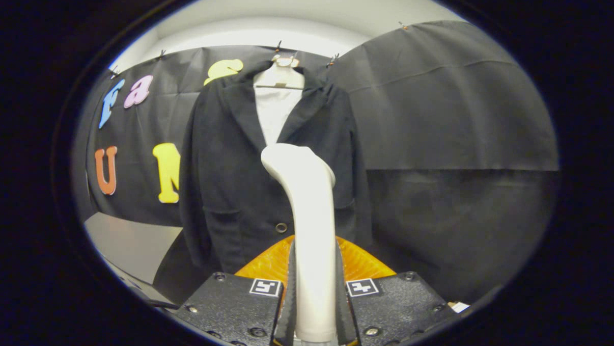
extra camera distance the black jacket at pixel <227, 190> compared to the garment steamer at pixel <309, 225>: 168mm
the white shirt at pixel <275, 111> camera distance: 331mm
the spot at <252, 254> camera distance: 288mm
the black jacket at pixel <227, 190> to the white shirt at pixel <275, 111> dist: 213mm
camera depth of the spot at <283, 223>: 315mm
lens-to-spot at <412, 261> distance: 458mm
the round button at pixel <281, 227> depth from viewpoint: 314mm
